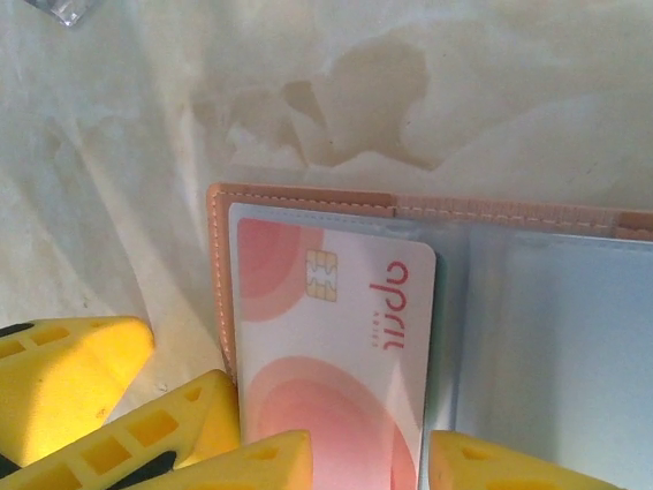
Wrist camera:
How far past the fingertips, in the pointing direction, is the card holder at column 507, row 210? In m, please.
0.017 metres.
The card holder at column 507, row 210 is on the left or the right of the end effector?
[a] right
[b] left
[a]
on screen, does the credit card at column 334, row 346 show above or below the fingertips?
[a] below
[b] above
[b]
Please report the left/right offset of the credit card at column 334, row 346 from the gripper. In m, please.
Left by 0.008 metres.
